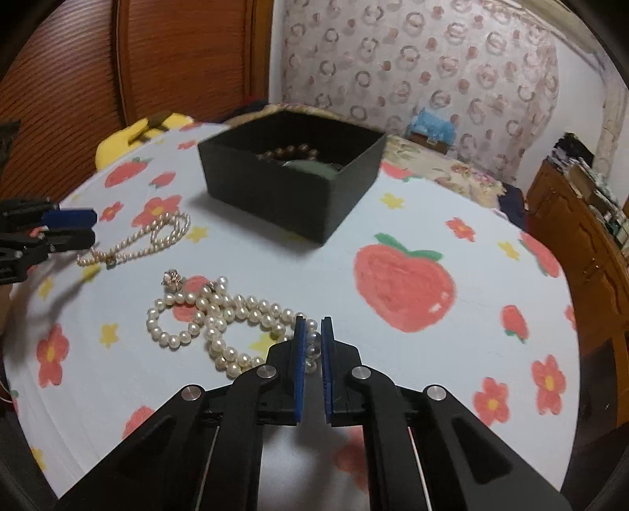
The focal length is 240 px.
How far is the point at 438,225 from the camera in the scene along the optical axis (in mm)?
207

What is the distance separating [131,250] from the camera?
0.164m

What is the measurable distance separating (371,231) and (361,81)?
201.1cm

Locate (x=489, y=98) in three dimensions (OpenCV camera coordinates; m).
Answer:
(1.323, -1.252, 1.114)

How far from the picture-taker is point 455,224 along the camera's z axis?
21.1cm

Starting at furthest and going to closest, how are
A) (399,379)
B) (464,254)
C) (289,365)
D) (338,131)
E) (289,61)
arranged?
(289,61), (338,131), (464,254), (399,379), (289,365)

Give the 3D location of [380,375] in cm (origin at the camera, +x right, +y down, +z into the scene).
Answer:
(2.4, 3.9, 7.7)

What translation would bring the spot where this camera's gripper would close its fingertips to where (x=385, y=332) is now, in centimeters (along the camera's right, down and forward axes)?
(4.2, 0.4, 0.8)

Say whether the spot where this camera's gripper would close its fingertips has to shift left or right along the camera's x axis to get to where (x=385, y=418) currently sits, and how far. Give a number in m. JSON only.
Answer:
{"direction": "right", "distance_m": 0.020}

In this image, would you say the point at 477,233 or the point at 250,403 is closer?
the point at 250,403

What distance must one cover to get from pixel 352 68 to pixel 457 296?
6.864ft

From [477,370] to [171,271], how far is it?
0.215 metres

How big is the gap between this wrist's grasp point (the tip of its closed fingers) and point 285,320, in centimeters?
2.0

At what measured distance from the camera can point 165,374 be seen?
10.9 cm

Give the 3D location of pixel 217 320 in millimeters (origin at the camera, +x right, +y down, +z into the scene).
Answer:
(-57, 33, 134)

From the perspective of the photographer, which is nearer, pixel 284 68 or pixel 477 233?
pixel 477 233

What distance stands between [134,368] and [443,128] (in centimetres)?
206.8

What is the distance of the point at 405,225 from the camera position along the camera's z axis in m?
0.202

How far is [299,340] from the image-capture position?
101 millimetres

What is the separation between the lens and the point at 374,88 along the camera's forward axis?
1.526 m

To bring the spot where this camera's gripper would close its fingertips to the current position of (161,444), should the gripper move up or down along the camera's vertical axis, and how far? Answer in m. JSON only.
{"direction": "down", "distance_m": 0.017}

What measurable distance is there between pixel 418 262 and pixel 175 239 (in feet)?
0.631

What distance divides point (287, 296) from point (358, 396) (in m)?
0.086

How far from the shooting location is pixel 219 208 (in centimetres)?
20.1

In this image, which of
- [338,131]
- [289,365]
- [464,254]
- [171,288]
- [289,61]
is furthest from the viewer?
[289,61]

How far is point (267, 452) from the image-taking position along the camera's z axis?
9.0 cm

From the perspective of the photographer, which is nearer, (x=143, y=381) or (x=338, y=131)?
(x=143, y=381)
